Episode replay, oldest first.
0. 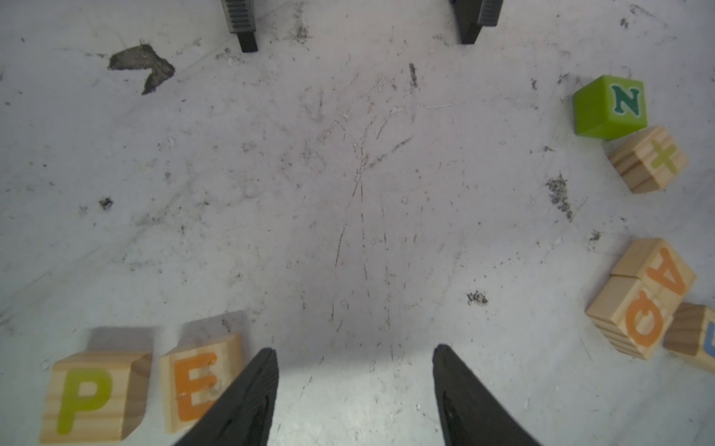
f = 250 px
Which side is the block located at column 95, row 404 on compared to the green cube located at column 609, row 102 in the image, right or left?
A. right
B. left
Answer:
B
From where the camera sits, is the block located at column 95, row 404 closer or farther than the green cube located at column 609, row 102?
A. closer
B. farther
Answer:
A
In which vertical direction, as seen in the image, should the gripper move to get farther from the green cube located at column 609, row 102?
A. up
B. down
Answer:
B
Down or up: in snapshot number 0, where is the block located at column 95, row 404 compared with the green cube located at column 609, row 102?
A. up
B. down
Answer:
B
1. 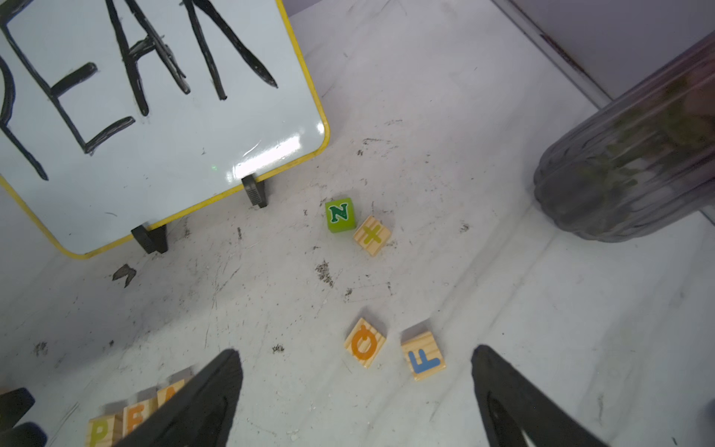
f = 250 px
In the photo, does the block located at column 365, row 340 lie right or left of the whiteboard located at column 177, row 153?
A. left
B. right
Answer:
B
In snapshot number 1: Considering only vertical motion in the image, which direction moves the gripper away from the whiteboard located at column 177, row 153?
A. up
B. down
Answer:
B
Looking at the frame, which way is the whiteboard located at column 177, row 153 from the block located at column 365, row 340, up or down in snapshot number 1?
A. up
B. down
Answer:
A
